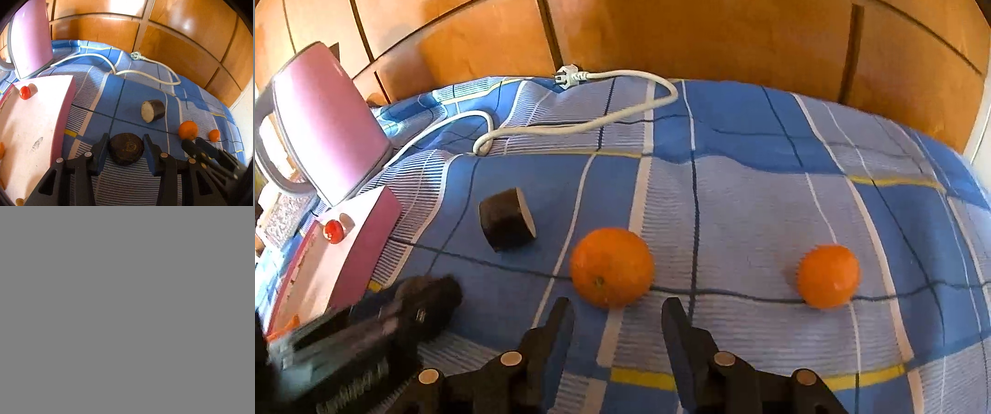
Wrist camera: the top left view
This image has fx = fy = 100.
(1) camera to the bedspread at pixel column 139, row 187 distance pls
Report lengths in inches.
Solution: 3.6 in
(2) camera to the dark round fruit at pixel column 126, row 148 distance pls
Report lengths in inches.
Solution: 3.8 in
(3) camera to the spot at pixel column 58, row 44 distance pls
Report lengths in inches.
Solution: 10.0 in
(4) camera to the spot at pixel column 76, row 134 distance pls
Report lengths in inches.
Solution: 4.6 in
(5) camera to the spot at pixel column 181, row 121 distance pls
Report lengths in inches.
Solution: 6.9 in
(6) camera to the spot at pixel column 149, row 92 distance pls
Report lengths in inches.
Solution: 7.9 in
